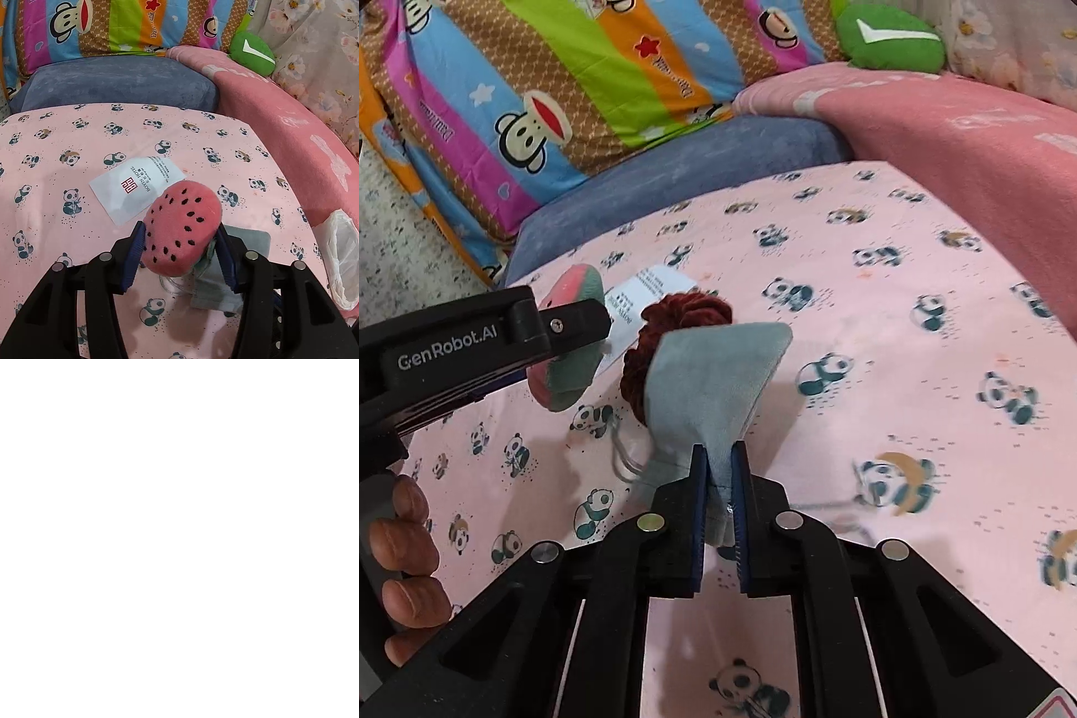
range the Boyin Hotel paper packet located at (136, 187) to pixel (283, 113) - 53.6 cm.
far object the watermelon plush located at (181, 229) vs pixel (167, 286) - Pixel (167, 286).
deeper of pixel (268, 309) and pixel (226, 311) - Pixel (226, 311).
